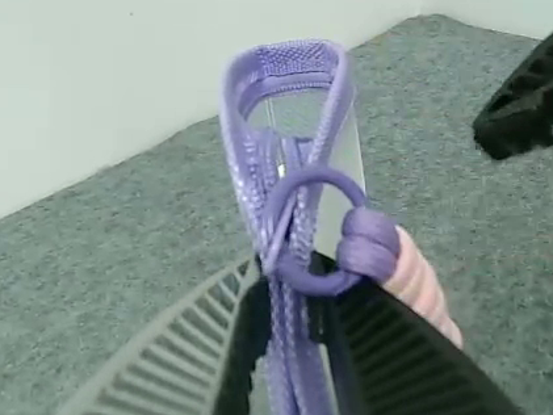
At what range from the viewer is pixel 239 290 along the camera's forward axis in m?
0.125

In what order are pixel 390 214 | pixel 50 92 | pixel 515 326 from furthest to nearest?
pixel 50 92, pixel 390 214, pixel 515 326

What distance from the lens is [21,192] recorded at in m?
0.539

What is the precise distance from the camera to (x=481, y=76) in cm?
63.3

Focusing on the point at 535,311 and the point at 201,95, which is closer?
the point at 535,311

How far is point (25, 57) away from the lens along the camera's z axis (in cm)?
49.9

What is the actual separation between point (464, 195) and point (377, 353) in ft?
1.253

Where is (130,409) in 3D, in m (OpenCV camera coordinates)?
(-0.021, 0.030, 0.092)

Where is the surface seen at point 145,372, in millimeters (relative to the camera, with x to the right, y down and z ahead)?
(-21, 27, 100)

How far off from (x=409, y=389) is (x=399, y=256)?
0.039 metres

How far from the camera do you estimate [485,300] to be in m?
0.371

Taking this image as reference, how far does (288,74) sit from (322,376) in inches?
3.93

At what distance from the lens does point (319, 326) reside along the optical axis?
131mm

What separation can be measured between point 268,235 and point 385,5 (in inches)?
27.45

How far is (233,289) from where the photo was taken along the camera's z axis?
0.126 metres

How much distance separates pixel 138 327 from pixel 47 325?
6.4 cm

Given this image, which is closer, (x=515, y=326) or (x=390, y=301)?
(x=390, y=301)

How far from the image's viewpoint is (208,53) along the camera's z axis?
0.610 meters

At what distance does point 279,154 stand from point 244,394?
0.204 ft

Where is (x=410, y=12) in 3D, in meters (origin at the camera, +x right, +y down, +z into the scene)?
(0.185, -0.269, 0.795)

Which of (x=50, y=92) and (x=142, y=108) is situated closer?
(x=50, y=92)

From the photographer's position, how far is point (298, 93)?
192 mm

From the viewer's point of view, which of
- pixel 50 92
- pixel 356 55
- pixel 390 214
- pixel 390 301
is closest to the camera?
pixel 390 301
